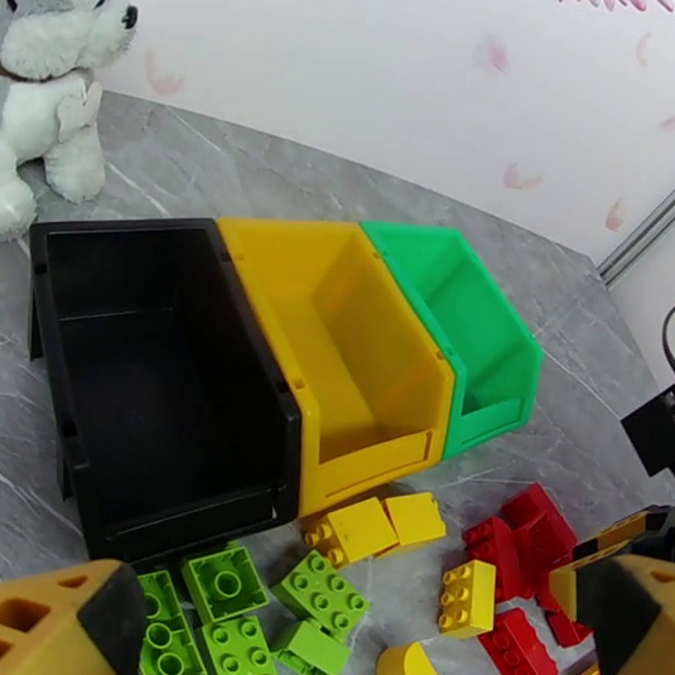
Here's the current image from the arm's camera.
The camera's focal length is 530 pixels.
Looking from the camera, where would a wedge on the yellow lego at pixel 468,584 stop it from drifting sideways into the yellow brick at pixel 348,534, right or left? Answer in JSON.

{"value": "left"}

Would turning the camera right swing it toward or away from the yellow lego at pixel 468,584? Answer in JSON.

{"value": "toward"}

